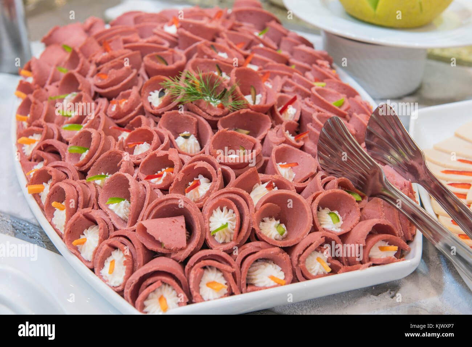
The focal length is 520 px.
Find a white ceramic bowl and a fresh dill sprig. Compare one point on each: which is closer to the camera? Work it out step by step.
White ceramic bowl: at (378, 65), depth ≈ 73.2 cm
Fresh dill sprig: at (201, 90), depth ≈ 59.5 cm
Comparison: 59.5 < 73.2
Closer: fresh dill sprig
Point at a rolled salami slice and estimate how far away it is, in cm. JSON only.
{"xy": [175, 214], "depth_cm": 50.2}
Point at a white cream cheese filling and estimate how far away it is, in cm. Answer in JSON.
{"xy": [264, 273], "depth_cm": 47.8}
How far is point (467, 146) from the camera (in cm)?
61.0
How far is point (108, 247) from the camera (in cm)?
48.5
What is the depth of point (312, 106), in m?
0.629
